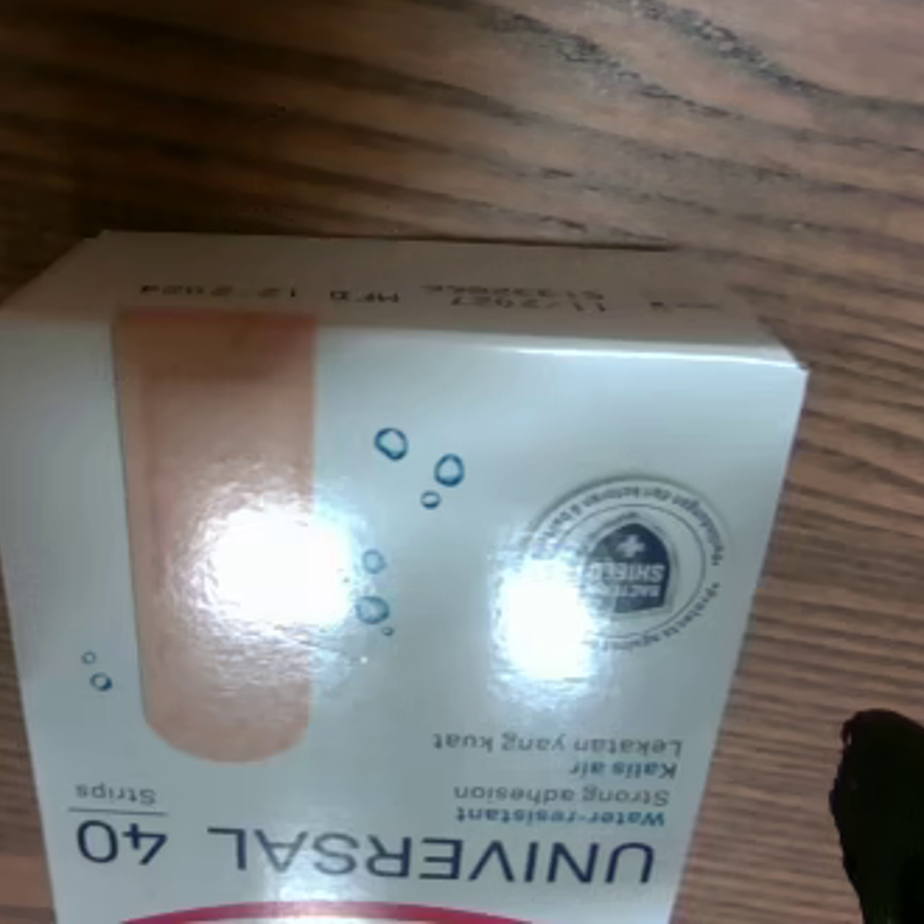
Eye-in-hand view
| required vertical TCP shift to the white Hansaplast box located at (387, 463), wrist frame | 29 millimeters up |
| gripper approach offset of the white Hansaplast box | 8 millimeters |
